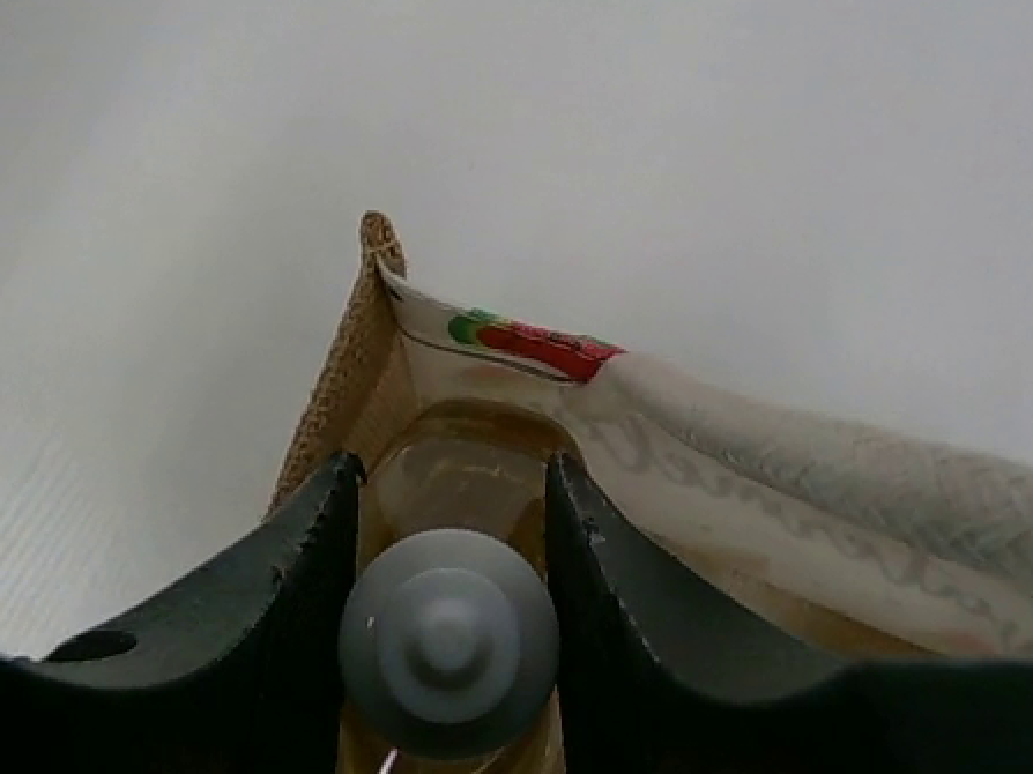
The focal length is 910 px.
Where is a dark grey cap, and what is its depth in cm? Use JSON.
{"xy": [447, 641], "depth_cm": 11.2}
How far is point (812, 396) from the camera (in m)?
0.319
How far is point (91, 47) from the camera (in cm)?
35.9
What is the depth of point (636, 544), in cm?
10.5
